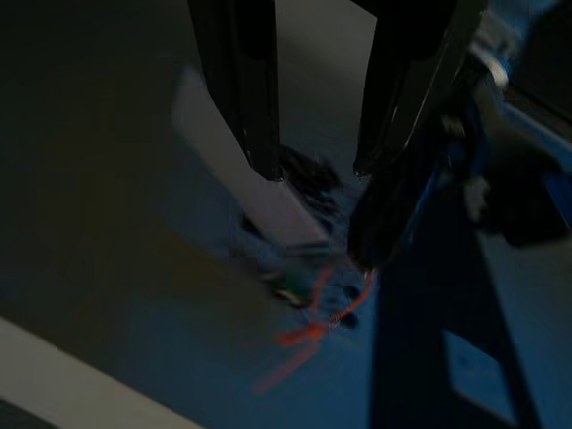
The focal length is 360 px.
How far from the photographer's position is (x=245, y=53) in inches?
2.62

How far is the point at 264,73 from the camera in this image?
7.0 centimetres

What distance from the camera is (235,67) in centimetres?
6.8

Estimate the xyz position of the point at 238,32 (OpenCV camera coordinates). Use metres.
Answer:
(-0.009, -0.034, 0.064)

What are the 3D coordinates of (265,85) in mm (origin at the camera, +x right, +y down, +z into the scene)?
(-4, -27, 72)

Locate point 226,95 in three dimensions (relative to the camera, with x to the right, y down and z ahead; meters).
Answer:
(-0.013, -0.026, 0.074)

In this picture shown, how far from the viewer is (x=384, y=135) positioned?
0.083 m

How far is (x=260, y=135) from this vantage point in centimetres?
8.7

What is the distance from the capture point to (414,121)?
0.258 feet

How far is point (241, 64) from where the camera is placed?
0.223 feet

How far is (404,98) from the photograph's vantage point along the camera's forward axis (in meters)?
0.073

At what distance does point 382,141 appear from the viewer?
0.280 feet
